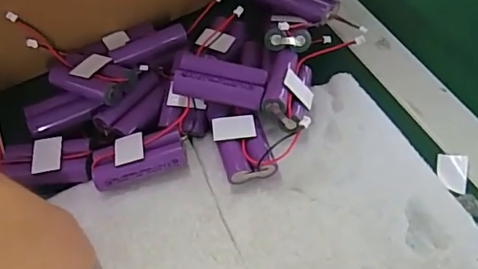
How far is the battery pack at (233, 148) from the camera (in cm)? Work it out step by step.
Edges: (211, 102), (238, 183)
Actual size ≈ 6.3 cm
Size in pixels = √((238 - 211)² + (183 - 102)²) = 85 px
Focal length ≈ 490 px
Depth = focal length × actual size / size in pixels = 490 × 6.3 / 85 = 36.3 cm
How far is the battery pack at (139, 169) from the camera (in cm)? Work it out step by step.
Edges: (91, 173), (185, 150)
Actual size ≈ 7.0 cm
Size in pixels = √((185 - 91)² + (173 - 150)²) = 97 px
Depth = focal length × actual size / size in pixels = 490 × 7.0 / 97 = 35.4 cm
